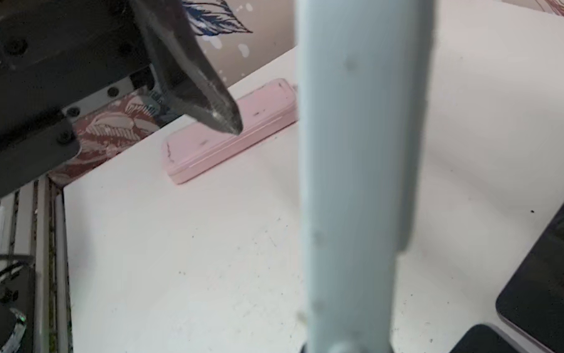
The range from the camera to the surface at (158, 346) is 44.2 centimeters.
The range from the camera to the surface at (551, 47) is 49.5 centimeters.
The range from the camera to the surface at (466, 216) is 39.0 centimeters.
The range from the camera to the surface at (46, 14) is 17.7 centimeters.
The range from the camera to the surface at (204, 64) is 17.7 centimeters.
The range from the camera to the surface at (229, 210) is 53.3 centimeters.
